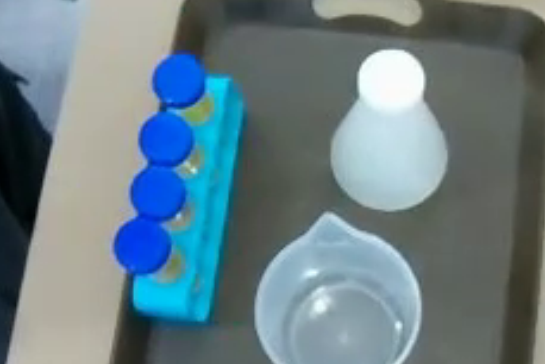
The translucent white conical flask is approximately 71 mm in width.
